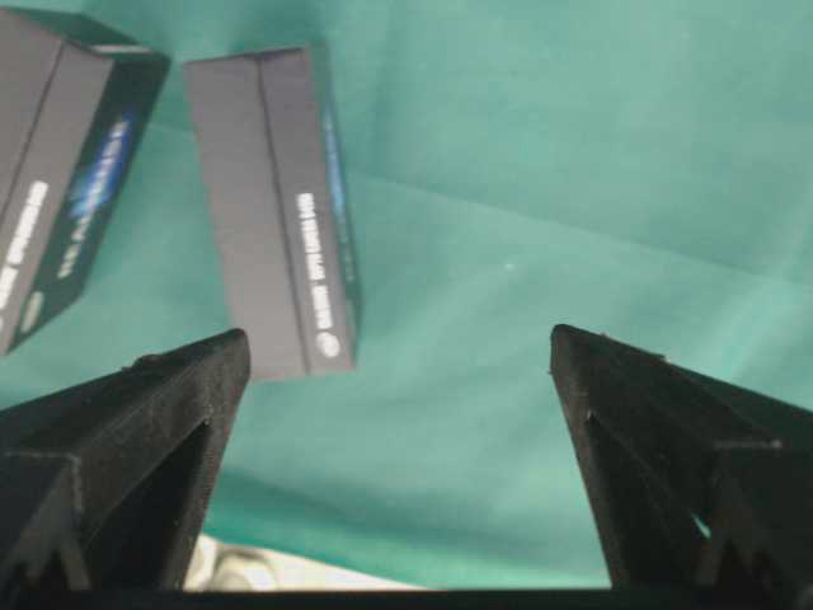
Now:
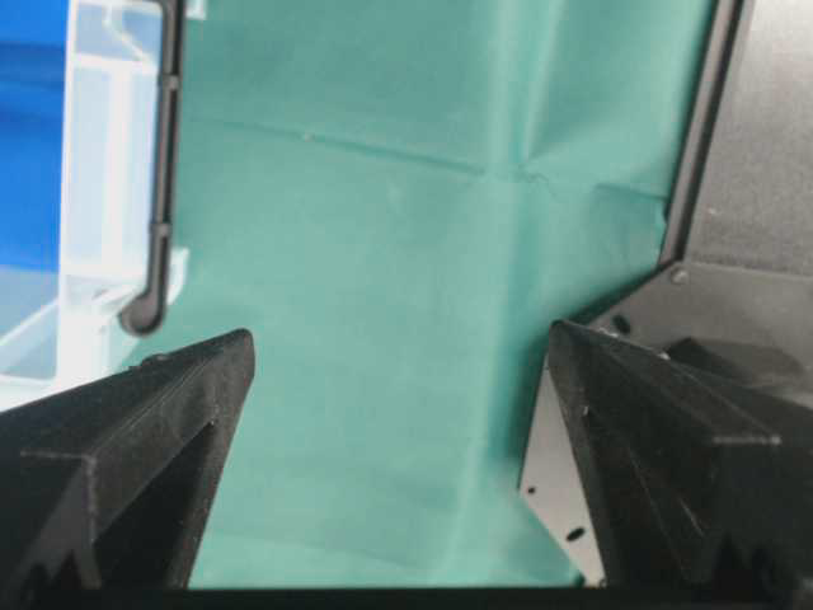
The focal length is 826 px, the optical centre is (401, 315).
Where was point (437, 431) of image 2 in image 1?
[800, 112]
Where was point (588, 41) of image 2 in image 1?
out of view
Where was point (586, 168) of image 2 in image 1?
out of view
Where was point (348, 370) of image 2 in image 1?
[718, 28]
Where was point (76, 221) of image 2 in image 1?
out of view
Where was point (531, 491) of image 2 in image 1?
out of view
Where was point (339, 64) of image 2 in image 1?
out of view
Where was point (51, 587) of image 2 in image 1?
on the gripper
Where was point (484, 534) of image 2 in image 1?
out of view
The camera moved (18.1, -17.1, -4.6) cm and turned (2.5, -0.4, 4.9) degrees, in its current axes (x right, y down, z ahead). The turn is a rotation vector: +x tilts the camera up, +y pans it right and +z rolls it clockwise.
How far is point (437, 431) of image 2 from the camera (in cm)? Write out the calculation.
Match in image 1: (800, 112)
Lens distortion: small
Corrected for the turn = (800, 112) rotated by (-2.5, 0.4, -4.9) degrees = (786, 116)
Shift in x = 786 - 437 = 349 px
Pixels from centre = 786 - 401 = 385 px
Depth = (focal length * move right - pixels from centre * move ahead) / shift = (826 * 18.1 - 385 * (-4.6)) / 349 = (14950.6 - (-1771)) / 349 = 16721.6 / 349 = 47.9 cm
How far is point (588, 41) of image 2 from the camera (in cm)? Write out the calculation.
Match in image 1: out of view, so can't triangulate
Depth by eye ≈ 42.2 cm
